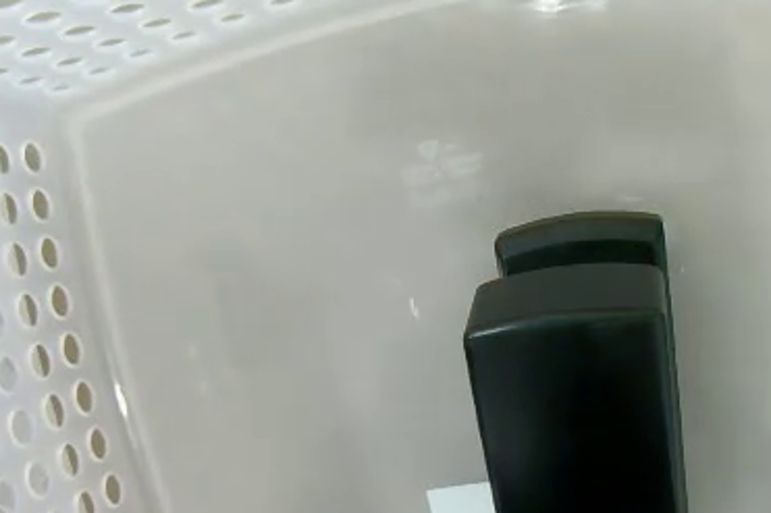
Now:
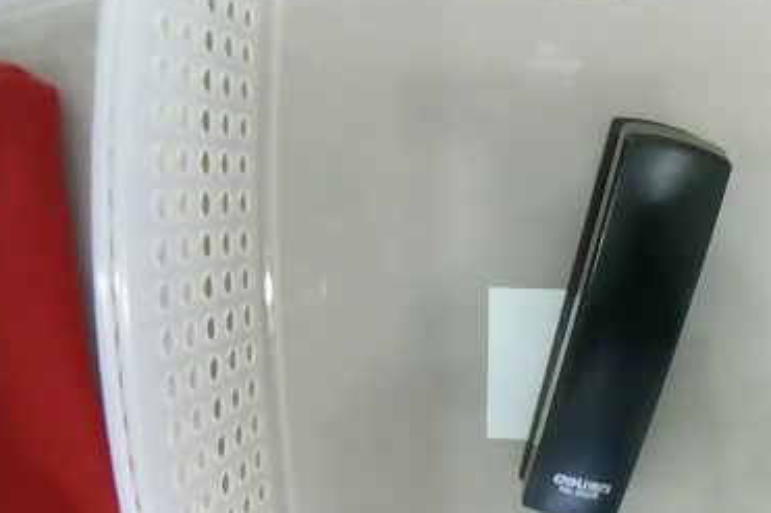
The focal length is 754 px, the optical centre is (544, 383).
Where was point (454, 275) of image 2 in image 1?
[378, 481]
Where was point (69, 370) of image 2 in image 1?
out of view
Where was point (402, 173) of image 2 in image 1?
[278, 362]
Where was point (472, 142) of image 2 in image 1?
[357, 303]
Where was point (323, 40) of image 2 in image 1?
[141, 204]
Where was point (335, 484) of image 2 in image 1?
out of view
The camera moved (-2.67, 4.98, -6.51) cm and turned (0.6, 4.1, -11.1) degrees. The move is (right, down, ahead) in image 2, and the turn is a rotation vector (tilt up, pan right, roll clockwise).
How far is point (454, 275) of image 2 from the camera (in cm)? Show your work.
Match in image 1: (378, 481)
Lens distortion: small
With the camera's turn undone = (378, 481) rotated by (-0.6, -4.1, 11.1) degrees = (304, 451)
Disparity in y = 451 - 275 = 176 px
Pixels from centre = 451 - 383 = 68 px
Depth = (focal length × move down - pixels from centre × move ahead) / disparity = (754 × 4.98 - 68 × (-6.51)) / 176 = (3754.92 - (-442.68)) / 176 = 4197.6 / 176 = 23.9 cm
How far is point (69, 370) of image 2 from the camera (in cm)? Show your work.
Match in image 1: out of view, so can't triangulate
Depth by eye ≈ 22.0 cm
